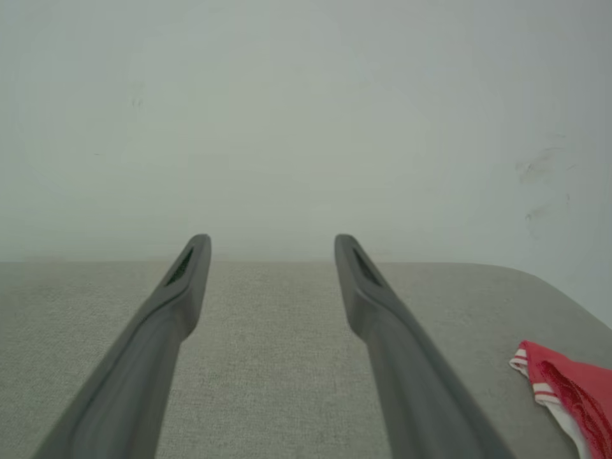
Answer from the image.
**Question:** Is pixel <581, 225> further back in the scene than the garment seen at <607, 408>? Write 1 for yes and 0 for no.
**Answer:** 1

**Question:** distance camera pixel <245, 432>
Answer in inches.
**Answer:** 9.0 inches

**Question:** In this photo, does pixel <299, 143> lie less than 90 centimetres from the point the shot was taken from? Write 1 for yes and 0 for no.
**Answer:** 1

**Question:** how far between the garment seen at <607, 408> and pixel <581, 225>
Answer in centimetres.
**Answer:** 53.2 centimetres

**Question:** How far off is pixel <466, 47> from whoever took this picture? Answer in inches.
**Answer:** 20.6 inches

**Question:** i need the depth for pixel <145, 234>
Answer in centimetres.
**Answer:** 64.1 centimetres

